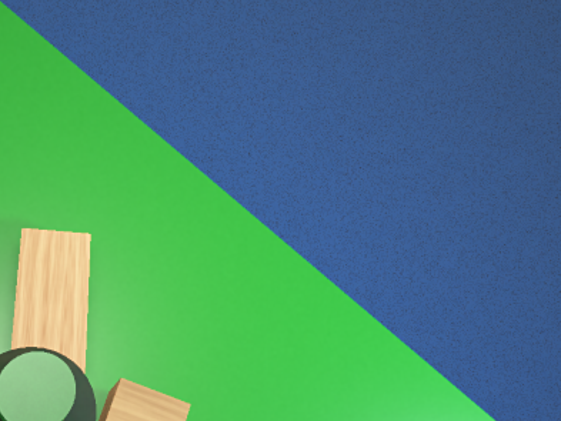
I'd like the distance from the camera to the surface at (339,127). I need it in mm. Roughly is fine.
1741 mm
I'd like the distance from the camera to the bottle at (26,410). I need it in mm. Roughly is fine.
221 mm
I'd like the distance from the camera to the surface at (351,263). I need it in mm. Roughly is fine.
1559 mm
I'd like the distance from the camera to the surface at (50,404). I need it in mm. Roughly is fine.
225 mm
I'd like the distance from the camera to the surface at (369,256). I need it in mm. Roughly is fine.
1589 mm
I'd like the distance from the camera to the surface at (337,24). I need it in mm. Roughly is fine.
1923 mm
